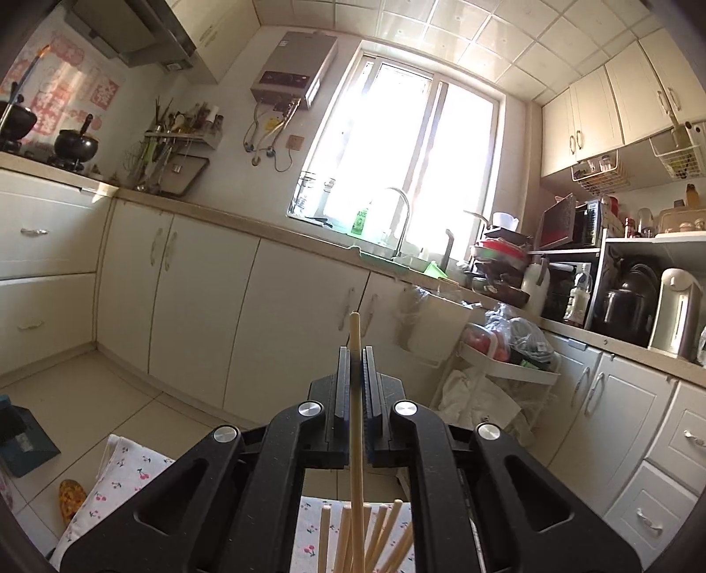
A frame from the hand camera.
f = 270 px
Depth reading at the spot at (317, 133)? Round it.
1.3 m
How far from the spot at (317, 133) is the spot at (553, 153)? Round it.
1.5 m
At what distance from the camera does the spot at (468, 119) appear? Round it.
1.5 m
